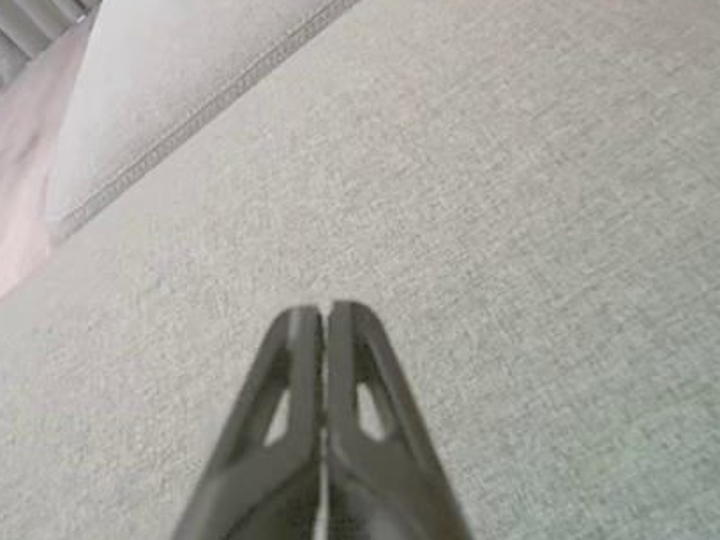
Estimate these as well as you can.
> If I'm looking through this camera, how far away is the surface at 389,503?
0.074 m, roughly.
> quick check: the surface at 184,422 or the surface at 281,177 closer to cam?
Closer: the surface at 184,422
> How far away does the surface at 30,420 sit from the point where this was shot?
Its depth is about 0.317 m.
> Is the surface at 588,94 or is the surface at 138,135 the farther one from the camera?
The farther one is the surface at 138,135.
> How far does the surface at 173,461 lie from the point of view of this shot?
It's about 0.247 m away.
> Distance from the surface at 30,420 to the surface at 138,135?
Just about 0.370 m.
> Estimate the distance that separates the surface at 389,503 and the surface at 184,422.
roughly 0.191 m
